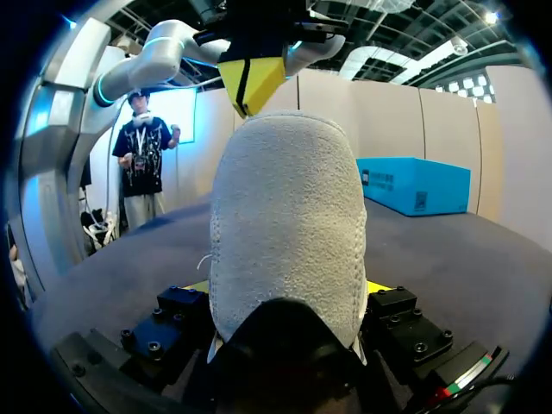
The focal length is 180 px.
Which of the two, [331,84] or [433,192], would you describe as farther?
[331,84]

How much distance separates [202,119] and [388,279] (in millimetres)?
2100

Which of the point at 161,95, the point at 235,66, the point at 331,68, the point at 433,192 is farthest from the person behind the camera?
the point at 331,68

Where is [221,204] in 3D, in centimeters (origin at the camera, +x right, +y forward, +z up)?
(-2.8, 7.2, 0.3)

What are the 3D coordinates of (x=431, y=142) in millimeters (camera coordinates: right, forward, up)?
(1571, 1418, 760)

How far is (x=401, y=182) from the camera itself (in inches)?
15.19

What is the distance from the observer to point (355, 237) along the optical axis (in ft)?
0.23

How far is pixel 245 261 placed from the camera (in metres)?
0.06

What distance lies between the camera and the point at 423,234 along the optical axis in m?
0.26

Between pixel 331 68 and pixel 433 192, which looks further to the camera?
pixel 331 68

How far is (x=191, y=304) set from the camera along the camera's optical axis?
0.07 metres

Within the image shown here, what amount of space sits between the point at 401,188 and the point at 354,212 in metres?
0.41

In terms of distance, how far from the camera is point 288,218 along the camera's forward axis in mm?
65

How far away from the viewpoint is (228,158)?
0.236 feet

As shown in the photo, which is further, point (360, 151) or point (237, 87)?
point (360, 151)

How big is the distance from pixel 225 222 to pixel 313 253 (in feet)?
0.12

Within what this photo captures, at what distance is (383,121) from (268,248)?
6.567 ft

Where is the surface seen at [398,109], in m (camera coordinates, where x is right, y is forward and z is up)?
(1.164, 1.437, 1.092)

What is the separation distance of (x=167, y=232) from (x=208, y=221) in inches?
3.76

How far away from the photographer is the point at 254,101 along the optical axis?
89mm

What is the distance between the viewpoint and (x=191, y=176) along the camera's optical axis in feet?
5.62

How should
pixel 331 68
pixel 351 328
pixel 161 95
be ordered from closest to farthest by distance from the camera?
pixel 351 328 < pixel 161 95 < pixel 331 68
